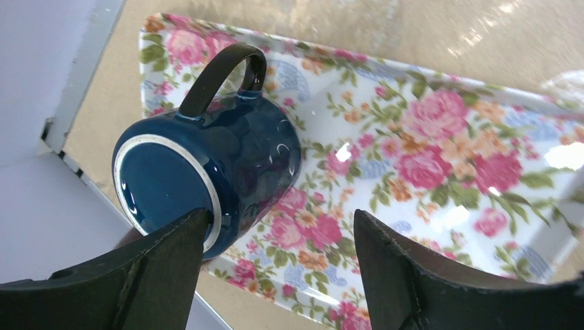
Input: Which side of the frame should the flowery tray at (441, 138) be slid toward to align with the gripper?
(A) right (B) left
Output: B
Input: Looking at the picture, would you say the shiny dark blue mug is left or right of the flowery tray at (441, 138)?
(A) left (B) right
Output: A
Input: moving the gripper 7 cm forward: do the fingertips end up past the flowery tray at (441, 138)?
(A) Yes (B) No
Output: A
